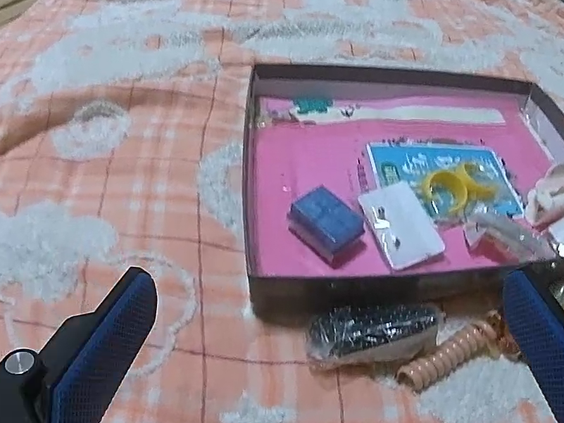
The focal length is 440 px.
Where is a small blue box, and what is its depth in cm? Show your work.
Pixel: (321, 219)
Opposite edges: (297, 199), (351, 245)
Apparent size = √((351 - 297)² + (245 - 199)²) = 71 px
Real size ≈ 4.6 cm
Distance = focal length × real size / apparent size = 440 × 4.6 / 71 = 28.5 cm
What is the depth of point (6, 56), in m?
0.430
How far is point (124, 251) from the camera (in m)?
0.258
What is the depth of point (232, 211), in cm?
30.4
